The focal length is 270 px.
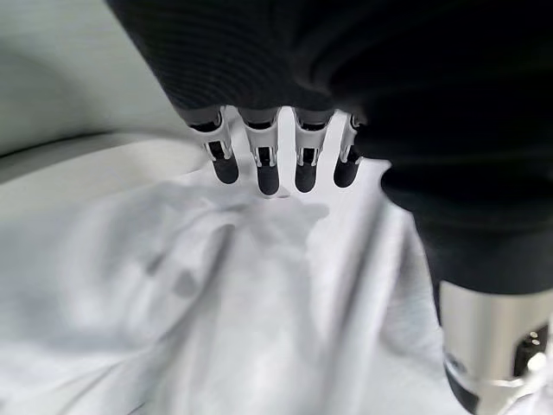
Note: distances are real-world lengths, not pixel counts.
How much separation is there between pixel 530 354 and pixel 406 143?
6.0 cm

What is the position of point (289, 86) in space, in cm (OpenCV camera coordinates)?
(0.2, -3.8, 7.4)

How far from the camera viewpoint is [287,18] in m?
0.05

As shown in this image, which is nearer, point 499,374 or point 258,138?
point 499,374

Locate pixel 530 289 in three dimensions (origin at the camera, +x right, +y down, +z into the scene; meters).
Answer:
(0.053, 0.014, 0.057)

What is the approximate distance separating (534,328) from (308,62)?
0.258 feet

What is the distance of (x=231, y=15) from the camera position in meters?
0.05

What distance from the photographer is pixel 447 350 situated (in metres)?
0.08

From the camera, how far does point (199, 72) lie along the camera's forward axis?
0.232 ft

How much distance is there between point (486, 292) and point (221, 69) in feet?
0.27

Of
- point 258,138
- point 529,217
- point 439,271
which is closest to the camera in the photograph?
point 529,217

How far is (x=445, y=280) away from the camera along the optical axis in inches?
2.69

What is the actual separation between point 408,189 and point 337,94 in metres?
0.03

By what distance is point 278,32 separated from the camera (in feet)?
0.18

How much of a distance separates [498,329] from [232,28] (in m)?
0.09

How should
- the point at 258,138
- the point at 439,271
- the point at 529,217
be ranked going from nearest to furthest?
the point at 529,217 → the point at 439,271 → the point at 258,138

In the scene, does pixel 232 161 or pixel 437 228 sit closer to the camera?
pixel 437 228

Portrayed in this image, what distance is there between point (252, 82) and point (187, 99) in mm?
23

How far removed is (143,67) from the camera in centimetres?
27.8

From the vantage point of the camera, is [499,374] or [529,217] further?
[499,374]

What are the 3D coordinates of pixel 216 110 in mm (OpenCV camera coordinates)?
(-26, -44, 106)

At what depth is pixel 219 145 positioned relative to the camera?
0.14 meters

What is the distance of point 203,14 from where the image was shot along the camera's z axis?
0.178 feet
